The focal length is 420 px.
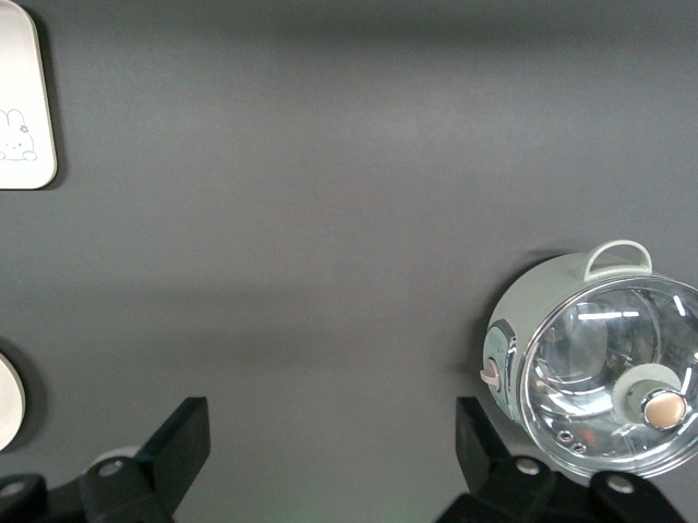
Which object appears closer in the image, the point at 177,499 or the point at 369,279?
the point at 177,499

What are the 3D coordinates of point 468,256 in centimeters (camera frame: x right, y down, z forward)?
(15.5, -0.9, 56.2)

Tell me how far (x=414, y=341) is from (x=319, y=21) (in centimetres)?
42.9

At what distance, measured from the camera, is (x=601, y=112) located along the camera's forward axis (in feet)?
1.714

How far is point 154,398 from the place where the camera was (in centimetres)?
61.0

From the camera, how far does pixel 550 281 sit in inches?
19.12

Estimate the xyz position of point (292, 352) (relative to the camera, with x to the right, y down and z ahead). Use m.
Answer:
(-0.083, 0.126, 0.593)

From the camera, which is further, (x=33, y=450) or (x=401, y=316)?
(x=33, y=450)

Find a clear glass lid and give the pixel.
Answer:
(606, 377)

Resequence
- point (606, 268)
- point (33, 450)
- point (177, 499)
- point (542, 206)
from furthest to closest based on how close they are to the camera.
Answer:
point (33, 450)
point (542, 206)
point (606, 268)
point (177, 499)

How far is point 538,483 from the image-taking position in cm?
9.8

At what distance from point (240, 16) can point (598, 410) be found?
635 millimetres

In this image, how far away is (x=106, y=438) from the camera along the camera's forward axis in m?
0.625

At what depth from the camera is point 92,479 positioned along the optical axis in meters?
0.104

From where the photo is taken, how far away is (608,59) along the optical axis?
51.0 centimetres

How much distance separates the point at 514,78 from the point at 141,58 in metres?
0.461

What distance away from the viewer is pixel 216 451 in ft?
2.057

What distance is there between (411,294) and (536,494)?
1.578ft
